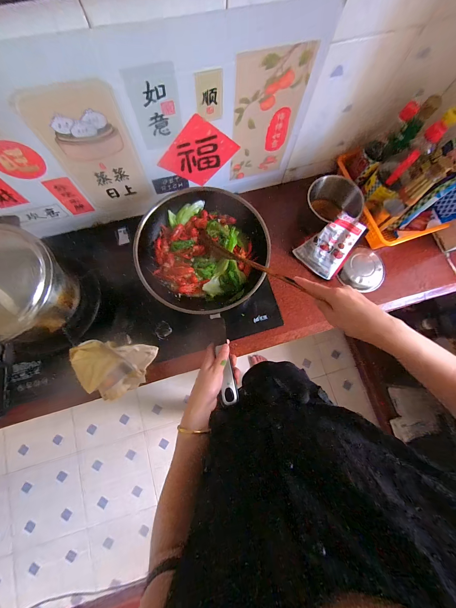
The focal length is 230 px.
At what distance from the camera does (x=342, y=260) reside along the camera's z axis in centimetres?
65.3

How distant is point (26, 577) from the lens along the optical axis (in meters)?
1.134

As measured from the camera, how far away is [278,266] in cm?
70.5

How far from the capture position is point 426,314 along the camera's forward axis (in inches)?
40.19

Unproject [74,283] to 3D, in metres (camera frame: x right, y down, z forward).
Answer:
(-0.362, -0.047, 0.544)

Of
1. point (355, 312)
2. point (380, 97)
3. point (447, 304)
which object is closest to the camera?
point (355, 312)

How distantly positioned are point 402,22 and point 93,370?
3.107 ft

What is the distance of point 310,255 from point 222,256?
0.271 m

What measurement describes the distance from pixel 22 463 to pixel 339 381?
1852mm

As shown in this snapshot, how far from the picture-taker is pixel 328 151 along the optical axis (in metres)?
0.668

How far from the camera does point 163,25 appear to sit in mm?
343

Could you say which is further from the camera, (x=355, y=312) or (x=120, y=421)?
(x=120, y=421)

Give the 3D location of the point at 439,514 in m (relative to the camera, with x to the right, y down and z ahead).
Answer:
(0.259, 0.258, 0.283)

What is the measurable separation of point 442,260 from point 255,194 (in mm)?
625

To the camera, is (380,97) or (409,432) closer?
(380,97)

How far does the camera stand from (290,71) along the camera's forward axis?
1.464 feet

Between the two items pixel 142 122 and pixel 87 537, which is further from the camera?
pixel 87 537

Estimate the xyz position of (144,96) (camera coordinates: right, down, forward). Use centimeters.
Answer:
(-15.1, -37.6, 42.0)

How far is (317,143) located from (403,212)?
30.0 centimetres

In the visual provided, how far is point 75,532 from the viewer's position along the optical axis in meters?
1.194

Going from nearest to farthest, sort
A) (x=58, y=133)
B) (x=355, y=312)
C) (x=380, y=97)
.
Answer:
(x=355, y=312)
(x=58, y=133)
(x=380, y=97)

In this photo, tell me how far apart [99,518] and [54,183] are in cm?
156.8

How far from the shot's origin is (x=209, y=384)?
15.90 inches
